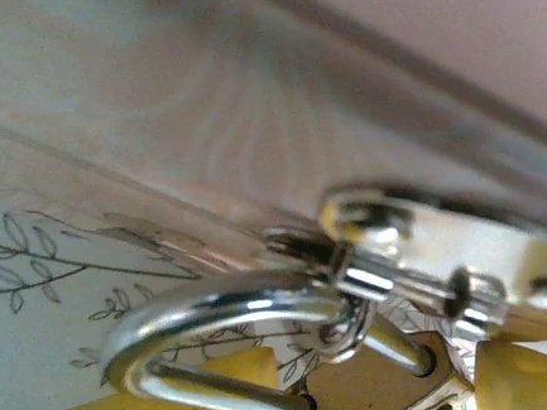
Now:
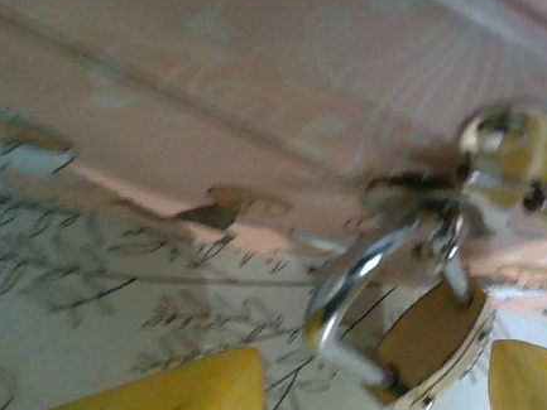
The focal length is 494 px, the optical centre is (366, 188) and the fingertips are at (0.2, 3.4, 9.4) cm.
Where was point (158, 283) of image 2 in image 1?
[111, 271]
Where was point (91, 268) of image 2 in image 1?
[42, 250]
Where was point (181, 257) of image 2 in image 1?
[137, 250]
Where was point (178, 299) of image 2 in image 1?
[132, 291]
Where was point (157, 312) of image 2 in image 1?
[108, 303]
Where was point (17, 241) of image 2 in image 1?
out of view
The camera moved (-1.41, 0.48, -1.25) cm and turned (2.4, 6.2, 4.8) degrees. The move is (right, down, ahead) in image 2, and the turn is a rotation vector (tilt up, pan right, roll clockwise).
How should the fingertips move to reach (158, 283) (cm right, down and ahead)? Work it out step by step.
In image 1: (111, 271)
Lens distortion: small
Corrected for the turn = (111, 271) rotated by (-2.4, -6.2, -4.8) degrees = (46, 324)
Disparity in x = 46 - 158 = -112 px
Pixels from centre = 46 - 366 = -320 px
Depth = (focal length × move right - pixels from centre × move ahead) / disparity = (494 × (-1.41) - (-320) × (-1.25)) / (-112) = (-696.54 - 400) / (-112) = -1096.54 / (-112) = 9.8 cm
Right of the camera = (x - centre x) × depth / focal length = (158 - 366) × 9.8 / 494 = -4.1 cm
Down from the camera = (y - centre y) × depth / focal length = (283 - 188) × 9.8 / 494 = 1.9 cm
From the fingertips = (right, down, depth) - fingertips = (-4.1, 1.9, 9.8) - (0.2, 3.4, 9.4) = (-4.3, -1.5, 0.4) cm
Would closing now pinch that exact spot? maybe
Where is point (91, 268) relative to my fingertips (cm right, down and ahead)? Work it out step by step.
In image 1: (42, 250)
Lens distortion: small
Corrected for the turn = (42, 250) rotated by (-2.4, -6.2, -4.8) degrees = (-35, 309)
Disparity in x = -35 - 91 = -126 px
Pixels from centre = -35 - 366 = -401 px
Depth = (focal length × move right - pixels from centre × move ahead) / disparity = (494 × (-1.41) - (-401) × (-1.25)) / (-126) = (-696.54 - 501.25) / (-126) = -1197.79 / (-126) = 9.5 cm
Right of the camera = (x - centre x) × depth / focal length = (91 - 366) × 9.5 / 494 = -5.3 cm
Down from the camera = (y - centre y) × depth / focal length = (268 - 188) × 9.5 / 494 = 1.5 cm
From the fingertips = (right, down, depth) - fingertips = (-5.3, 1.5, 9.5) - (0.2, 3.4, 9.4) = (-5.5, -1.9, 0.1) cm
Would closing now pinch that exact spot? no
